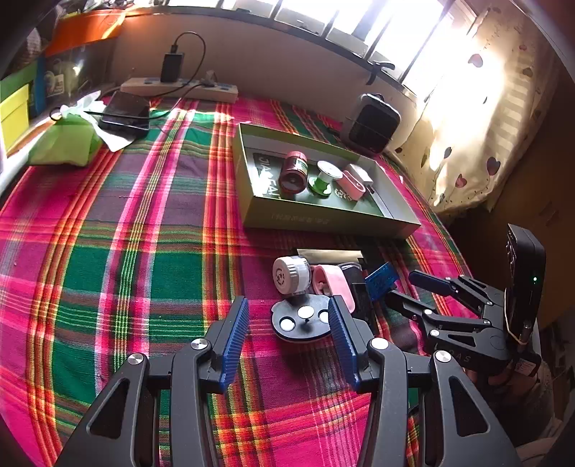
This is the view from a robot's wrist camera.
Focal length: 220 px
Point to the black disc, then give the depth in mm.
[301, 320], 140 millimetres
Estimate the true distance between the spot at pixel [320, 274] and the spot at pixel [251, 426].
127 millimetres
